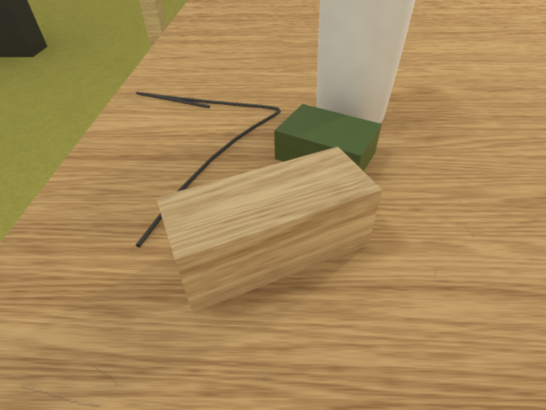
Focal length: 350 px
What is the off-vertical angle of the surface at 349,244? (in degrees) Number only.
0
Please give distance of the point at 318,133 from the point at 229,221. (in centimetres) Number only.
11.5
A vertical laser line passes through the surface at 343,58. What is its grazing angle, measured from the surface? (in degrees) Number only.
2
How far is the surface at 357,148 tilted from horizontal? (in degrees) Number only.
1
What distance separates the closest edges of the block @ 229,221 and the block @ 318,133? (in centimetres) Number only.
2.2
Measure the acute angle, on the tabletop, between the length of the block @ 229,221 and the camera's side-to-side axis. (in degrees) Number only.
24
